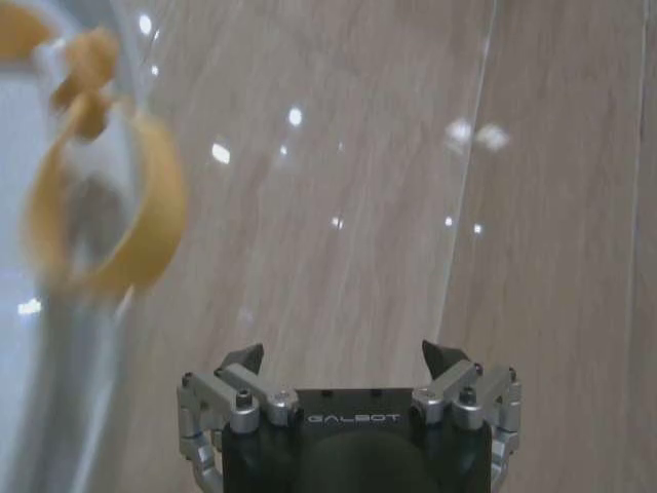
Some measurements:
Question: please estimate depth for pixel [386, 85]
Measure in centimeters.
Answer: Maybe 80.5 cm.

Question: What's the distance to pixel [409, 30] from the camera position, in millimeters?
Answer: Around 850 mm.

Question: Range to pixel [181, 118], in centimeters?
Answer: Depth: 63.8 cm.

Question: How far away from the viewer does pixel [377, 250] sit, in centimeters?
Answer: Estimated at 73.2 cm.

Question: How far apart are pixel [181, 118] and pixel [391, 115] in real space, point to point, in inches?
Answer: Approximately 18.2 in.

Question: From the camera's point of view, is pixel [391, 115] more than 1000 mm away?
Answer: no

